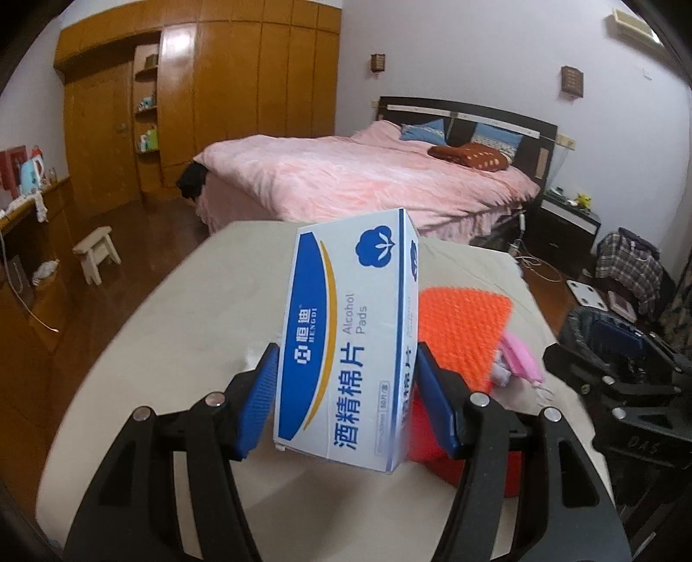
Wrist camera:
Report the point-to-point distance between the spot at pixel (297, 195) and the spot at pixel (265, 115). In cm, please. 282.8 cm
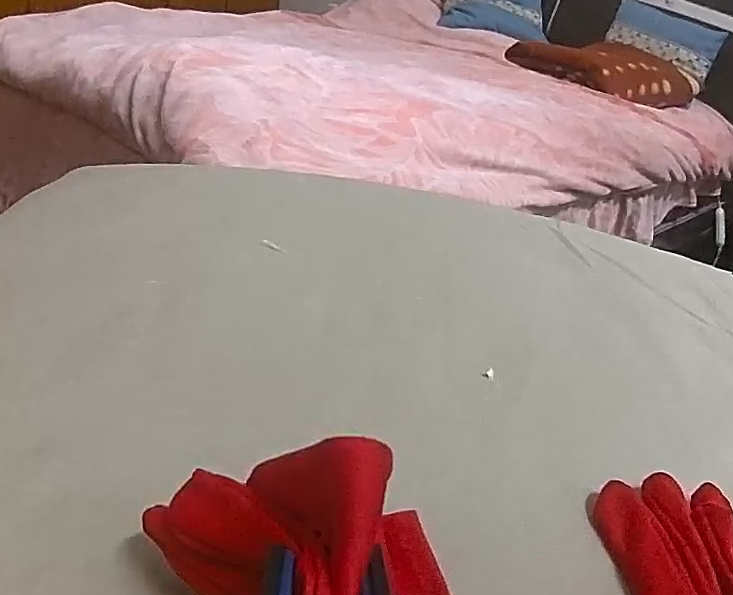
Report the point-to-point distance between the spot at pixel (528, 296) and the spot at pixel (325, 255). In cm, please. 12.2 cm
